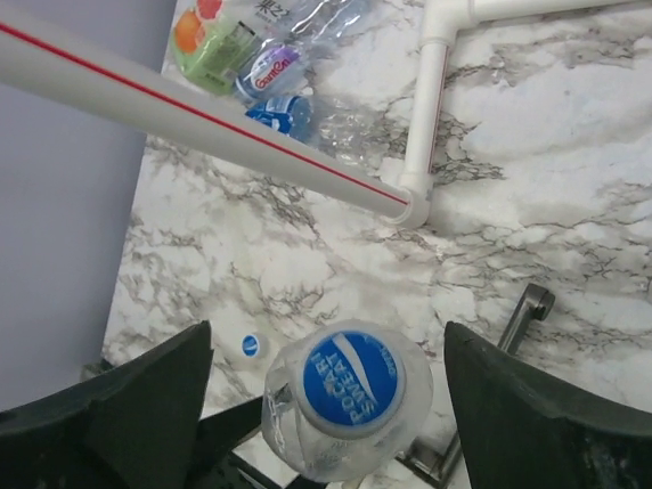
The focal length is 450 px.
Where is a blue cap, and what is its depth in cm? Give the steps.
Location: (353, 375)
Edge pixels: (303, 381), (404, 381)
Apparent span = 404 - 303 = 101 px
Physical span: about 2.5 cm
Depth = focal length * physical span / apparent span = 450 * 2.5 / 101 = 11.1 cm
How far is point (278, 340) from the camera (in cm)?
51.7
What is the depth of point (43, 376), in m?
0.689
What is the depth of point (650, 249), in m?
0.327
